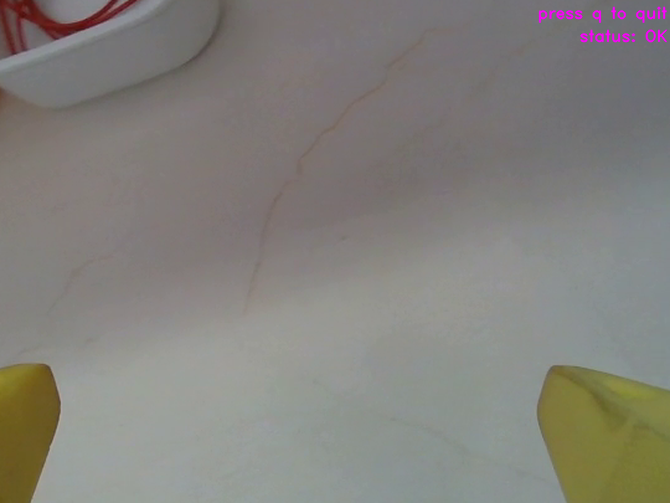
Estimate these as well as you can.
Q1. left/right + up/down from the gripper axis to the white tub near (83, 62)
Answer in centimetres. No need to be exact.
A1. 11 to the left; 3 up

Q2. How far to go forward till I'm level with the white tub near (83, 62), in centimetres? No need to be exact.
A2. 20

